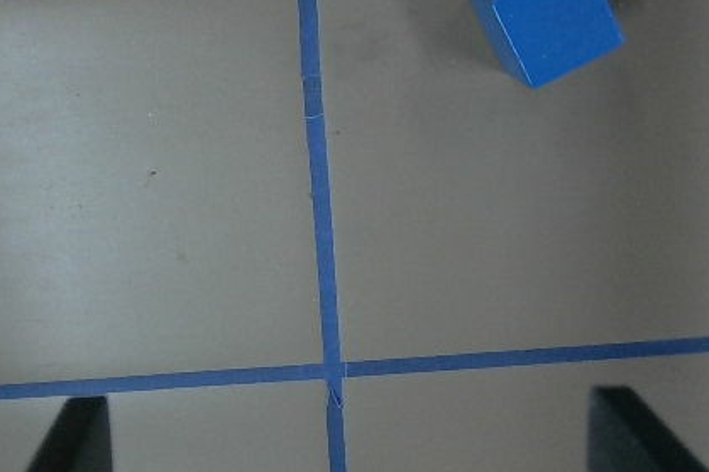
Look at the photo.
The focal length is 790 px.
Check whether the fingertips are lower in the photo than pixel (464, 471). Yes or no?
No
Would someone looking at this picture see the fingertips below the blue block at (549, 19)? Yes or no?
Yes
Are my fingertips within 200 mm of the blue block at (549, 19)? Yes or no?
No
